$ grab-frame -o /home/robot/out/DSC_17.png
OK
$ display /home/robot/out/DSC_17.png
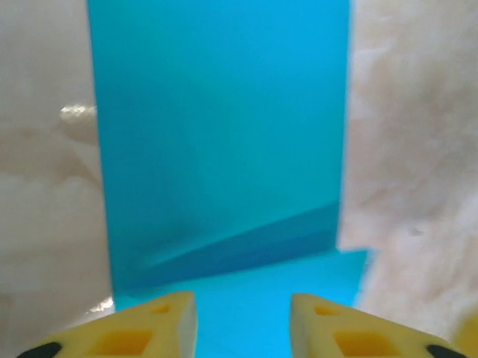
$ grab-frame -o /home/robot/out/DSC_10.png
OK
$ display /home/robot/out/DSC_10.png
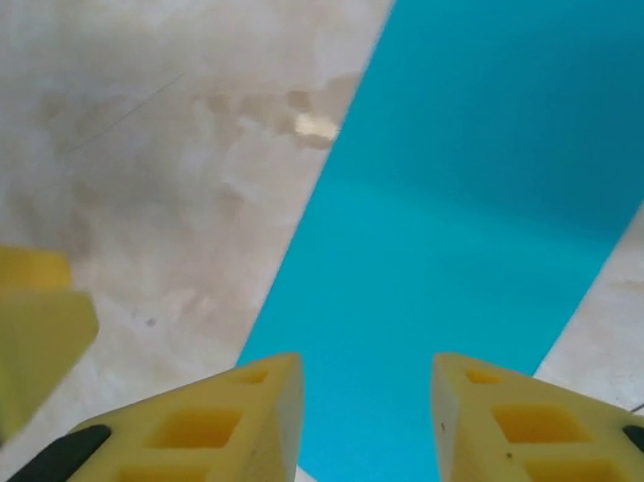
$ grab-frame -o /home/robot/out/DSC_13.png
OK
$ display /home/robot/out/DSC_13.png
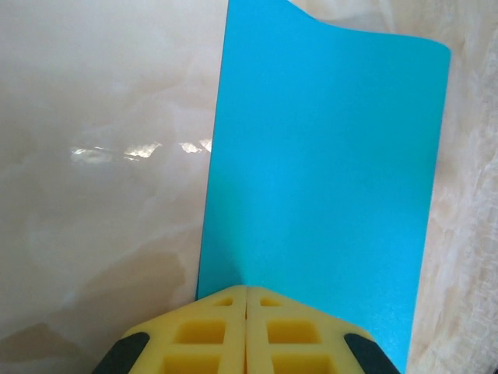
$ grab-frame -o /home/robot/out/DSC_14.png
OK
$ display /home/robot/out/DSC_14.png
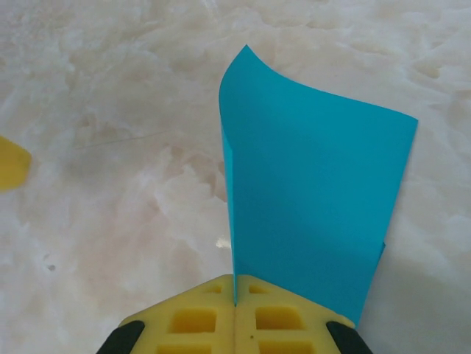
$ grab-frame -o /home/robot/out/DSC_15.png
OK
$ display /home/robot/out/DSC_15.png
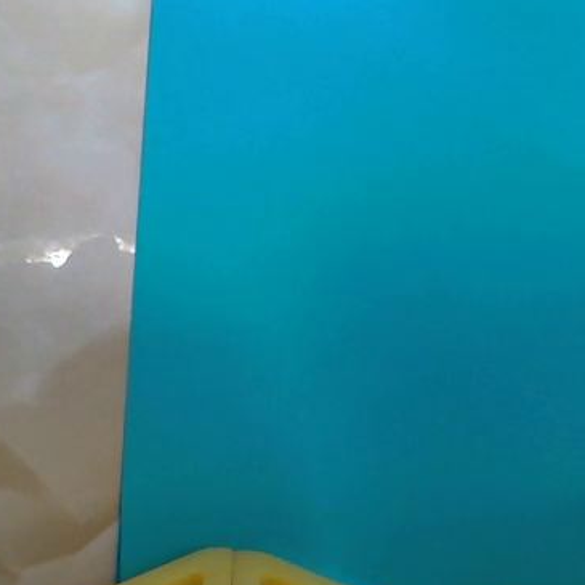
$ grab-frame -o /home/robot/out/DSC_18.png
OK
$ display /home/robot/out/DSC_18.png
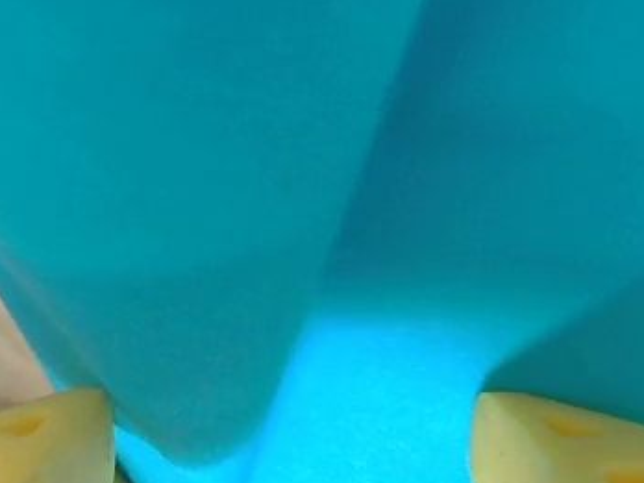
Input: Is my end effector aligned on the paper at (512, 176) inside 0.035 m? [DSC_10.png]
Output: no
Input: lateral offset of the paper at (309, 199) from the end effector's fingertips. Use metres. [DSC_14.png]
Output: With respect to the gripper tips, the lateral displacement of the paper at (309, 199) is 0.035 m right.
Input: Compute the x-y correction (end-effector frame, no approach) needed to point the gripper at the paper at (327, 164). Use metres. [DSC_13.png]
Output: In the plane normal to the approach direction, the tool must move to align with the paper at (327, 164) by 0.028 m right and 0.033 m up.
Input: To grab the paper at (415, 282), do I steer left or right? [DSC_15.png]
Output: Horizontally, the paper at (415, 282) is offset from the gripper to the right.
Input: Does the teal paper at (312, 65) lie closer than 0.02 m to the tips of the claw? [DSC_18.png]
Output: no
